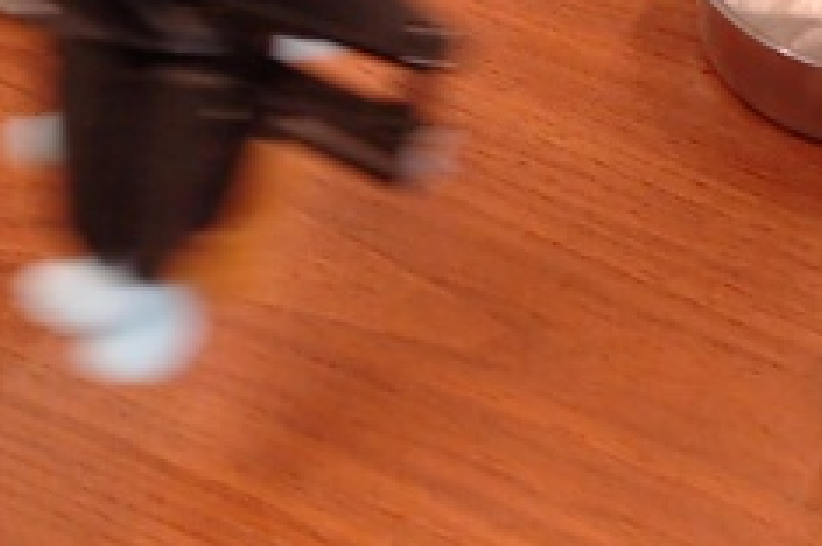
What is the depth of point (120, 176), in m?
0.389
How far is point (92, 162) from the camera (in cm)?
37.4
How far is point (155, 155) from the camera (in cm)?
35.9
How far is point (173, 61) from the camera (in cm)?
35.4
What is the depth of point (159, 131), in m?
0.356
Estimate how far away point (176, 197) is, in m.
0.363
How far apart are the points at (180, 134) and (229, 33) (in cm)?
1.9
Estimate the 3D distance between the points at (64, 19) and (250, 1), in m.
0.035
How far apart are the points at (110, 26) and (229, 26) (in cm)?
2.1
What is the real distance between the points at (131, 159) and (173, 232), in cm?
2.8
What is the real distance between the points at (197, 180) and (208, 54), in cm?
2.2
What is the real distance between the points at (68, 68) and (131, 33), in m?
0.012
